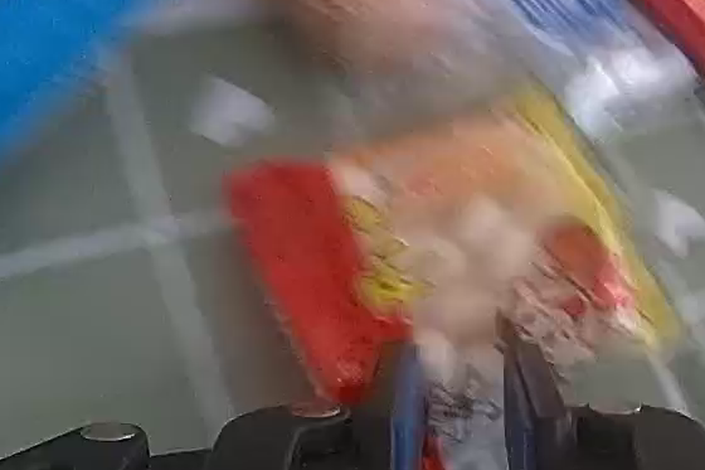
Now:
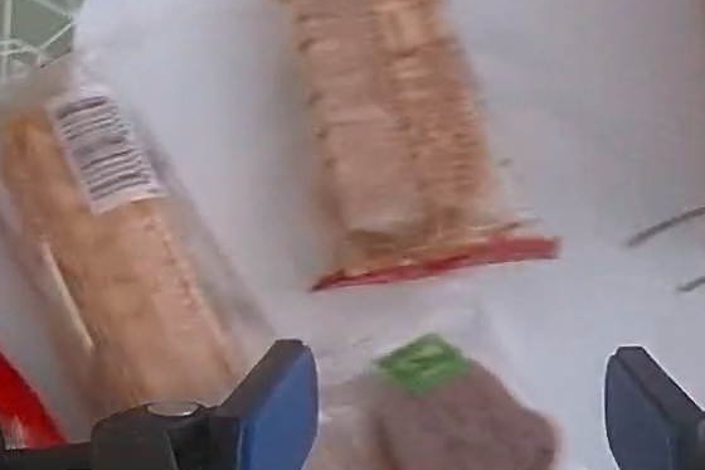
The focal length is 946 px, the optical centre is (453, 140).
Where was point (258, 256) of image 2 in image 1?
out of view
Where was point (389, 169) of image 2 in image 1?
out of view
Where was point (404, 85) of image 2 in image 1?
out of view
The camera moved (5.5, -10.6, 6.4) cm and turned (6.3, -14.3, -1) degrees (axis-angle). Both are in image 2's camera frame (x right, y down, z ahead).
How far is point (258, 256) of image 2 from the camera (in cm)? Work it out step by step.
In image 1: out of view, so can't triangulate
Estimated depth: about 21.4 cm
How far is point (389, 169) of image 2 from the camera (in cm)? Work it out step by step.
In image 1: out of view, so can't triangulate
Estimated depth: about 21.0 cm
